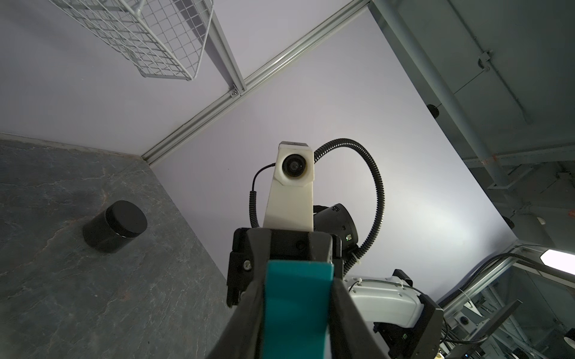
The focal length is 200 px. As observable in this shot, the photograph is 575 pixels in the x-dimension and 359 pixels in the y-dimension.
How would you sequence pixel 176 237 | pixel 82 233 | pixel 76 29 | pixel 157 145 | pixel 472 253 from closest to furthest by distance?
pixel 76 29, pixel 82 233, pixel 176 237, pixel 157 145, pixel 472 253

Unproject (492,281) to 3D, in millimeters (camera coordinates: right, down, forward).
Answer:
(728, 351, 725)

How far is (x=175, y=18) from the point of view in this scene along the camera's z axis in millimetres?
368

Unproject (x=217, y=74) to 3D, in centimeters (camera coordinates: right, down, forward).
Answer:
(-21.6, -28.7, 60.2)

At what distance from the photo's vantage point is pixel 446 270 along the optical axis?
71.9 centimetres

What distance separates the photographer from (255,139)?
0.713 meters

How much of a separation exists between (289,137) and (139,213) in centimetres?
47.9

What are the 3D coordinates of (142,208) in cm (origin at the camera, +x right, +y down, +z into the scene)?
(-36.6, 7.4, 49.9)

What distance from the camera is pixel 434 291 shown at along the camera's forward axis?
0.714 meters

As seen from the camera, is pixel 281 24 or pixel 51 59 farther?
pixel 281 24

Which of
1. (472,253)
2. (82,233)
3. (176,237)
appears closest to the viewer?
(82,233)

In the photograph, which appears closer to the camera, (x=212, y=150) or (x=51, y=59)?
(x=51, y=59)

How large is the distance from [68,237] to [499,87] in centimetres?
275.9

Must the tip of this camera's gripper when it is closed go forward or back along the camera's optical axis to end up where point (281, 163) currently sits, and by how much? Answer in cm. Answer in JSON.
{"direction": "forward", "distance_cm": 7.0}

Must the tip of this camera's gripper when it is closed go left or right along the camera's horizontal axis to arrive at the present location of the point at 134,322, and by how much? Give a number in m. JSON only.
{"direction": "left", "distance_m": 0.253}

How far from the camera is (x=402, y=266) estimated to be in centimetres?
71.1

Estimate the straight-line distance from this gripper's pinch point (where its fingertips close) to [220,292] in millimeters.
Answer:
581

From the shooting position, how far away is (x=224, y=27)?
46.1cm

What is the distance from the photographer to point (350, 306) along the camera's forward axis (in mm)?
77

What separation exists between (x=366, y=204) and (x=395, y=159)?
185 millimetres

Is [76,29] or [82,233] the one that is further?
[82,233]

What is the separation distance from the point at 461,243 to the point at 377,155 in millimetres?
417

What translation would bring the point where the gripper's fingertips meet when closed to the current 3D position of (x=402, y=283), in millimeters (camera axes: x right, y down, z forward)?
(186, 116, 242)

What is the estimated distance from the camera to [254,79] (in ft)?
2.307

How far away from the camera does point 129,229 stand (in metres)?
0.353

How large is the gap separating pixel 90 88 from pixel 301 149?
45.7 centimetres

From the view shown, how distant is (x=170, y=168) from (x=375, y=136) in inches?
28.36
